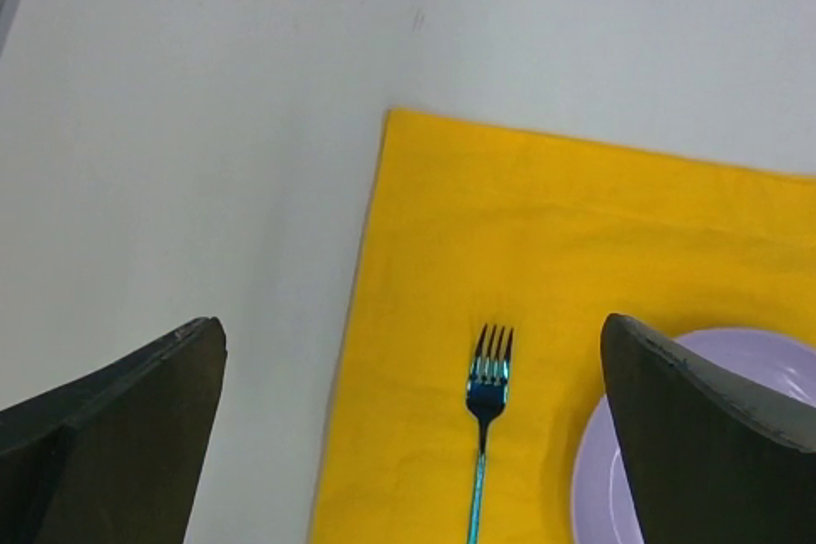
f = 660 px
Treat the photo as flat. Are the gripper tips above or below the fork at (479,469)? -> above
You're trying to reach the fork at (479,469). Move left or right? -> right
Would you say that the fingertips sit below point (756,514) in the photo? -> no
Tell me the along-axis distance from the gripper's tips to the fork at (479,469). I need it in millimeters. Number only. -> 68
